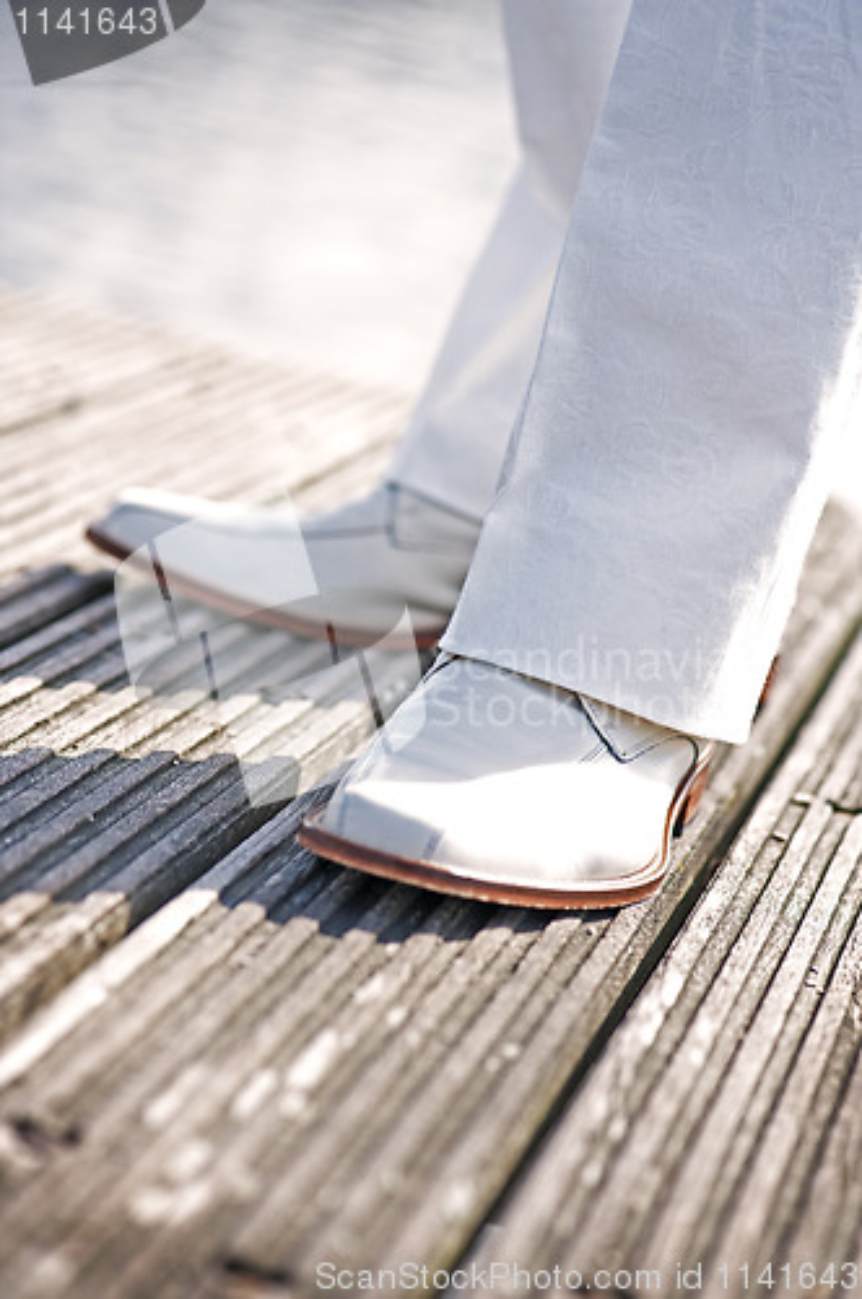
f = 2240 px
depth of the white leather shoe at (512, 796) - 78.2 centimetres
